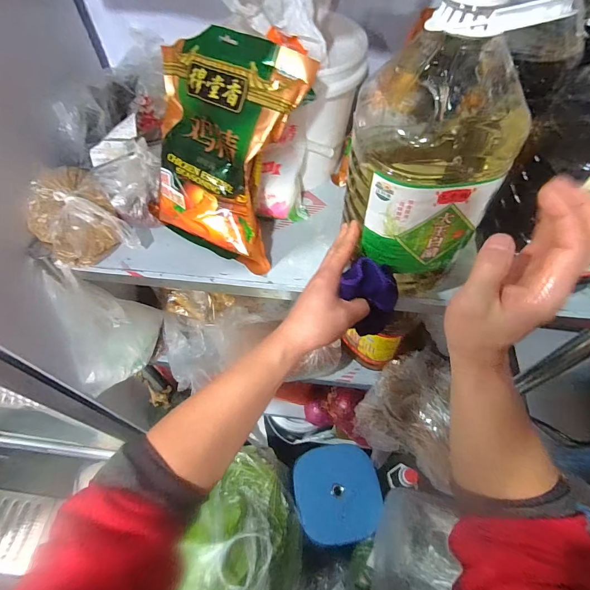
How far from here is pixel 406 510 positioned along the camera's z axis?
0.860 metres

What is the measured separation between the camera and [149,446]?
0.326 meters

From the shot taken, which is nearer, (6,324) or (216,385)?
(216,385)

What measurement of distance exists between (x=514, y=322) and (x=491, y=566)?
0.224 metres

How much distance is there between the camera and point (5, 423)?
4.907 ft

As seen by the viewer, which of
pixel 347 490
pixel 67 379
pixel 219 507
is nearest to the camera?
pixel 67 379

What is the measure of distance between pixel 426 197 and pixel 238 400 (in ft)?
0.914

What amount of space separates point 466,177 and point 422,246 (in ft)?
0.283

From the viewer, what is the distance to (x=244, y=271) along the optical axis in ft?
1.657

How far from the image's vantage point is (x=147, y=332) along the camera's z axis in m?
0.745

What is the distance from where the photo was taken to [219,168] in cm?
44.5

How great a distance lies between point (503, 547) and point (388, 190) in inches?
13.36

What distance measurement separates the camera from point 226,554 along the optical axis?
86.7cm

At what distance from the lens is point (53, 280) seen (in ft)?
1.788

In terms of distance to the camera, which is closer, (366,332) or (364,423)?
(366,332)

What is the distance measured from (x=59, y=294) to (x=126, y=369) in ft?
0.735

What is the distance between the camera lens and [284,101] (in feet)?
1.274

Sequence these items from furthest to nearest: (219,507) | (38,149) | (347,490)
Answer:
(347,490) → (219,507) → (38,149)

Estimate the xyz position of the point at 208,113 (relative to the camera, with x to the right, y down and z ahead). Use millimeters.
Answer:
(-109, -229, 434)

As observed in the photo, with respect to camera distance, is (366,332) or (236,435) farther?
(366,332)

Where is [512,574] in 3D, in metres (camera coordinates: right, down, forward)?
(0.180, 0.230, 0.284)

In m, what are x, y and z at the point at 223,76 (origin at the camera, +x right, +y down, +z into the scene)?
(-0.083, -0.255, 0.402)

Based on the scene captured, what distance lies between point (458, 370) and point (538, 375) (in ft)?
1.560
